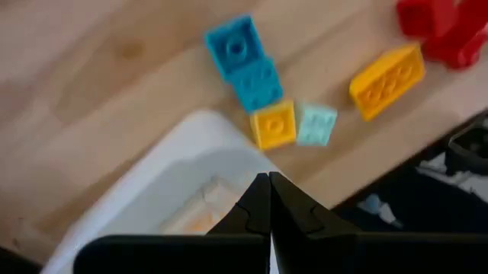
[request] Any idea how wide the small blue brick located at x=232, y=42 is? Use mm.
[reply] Approximately 32 mm
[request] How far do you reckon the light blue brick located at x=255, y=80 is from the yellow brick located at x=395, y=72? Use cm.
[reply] Approximately 12.2 cm
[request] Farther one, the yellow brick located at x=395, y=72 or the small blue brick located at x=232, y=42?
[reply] The yellow brick
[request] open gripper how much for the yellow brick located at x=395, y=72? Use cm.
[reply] Approximately 3.7 cm
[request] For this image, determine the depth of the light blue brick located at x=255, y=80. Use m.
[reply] Approximately 0.174 m
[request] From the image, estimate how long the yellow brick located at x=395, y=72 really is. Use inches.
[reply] Approximately 2.6 in
